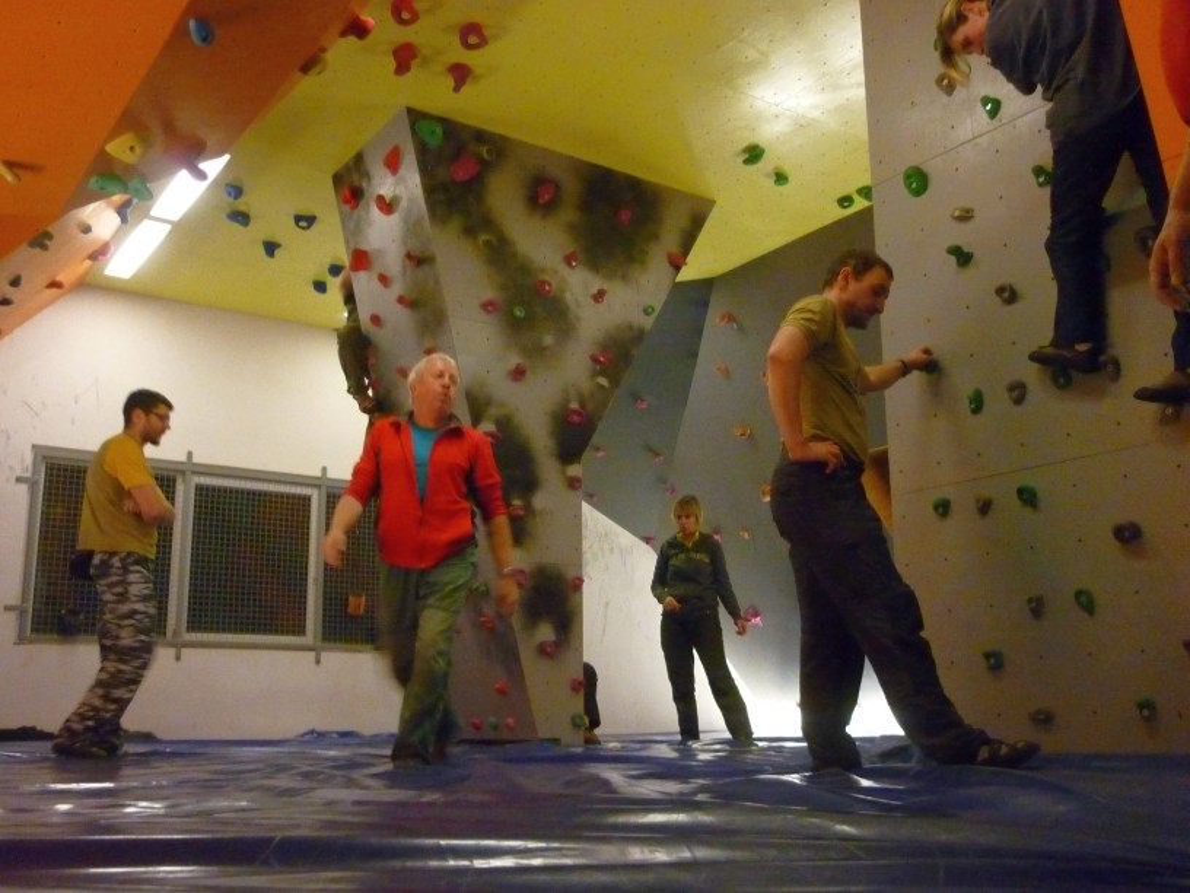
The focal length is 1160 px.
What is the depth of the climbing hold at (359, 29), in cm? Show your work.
Edge pixels: (341, 29), (374, 29)
True size ≈ 13.3 cm
Size in the image = 374 − 341 = 33 px
Depth = focal length × true size ÷ size in the image = 1160 × 13.3 ÷ 33 = 467.5 cm
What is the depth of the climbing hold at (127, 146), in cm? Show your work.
Edge pixels: (108, 141), (139, 161)
True size ≈ 15.6 cm
Size in the image = √((139 − 108)² + (161 − 141)²) = 37 px
Depth = focal length × true size ÷ size in the image = 1160 × 15.6 ÷ 37 = 489.1 cm
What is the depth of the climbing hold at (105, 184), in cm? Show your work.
Edge pixels: (87, 184), (128, 184)
True size ≈ 17.9 cm
Size in the image = 128 − 87 = 41 px
Depth = focal length × true size ÷ size in the image = 1160 × 17.9 ÷ 41 = 506.4 cm
